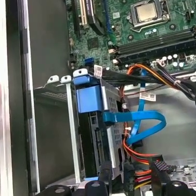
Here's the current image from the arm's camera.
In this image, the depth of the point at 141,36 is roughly 36 centimetres.
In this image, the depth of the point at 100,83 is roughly 24 centimetres.
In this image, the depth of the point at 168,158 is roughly 33 centimetres.
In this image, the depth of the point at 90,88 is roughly 23 centimetres.
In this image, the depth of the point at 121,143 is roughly 26 centimetres.
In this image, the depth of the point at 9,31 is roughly 25 centimetres.
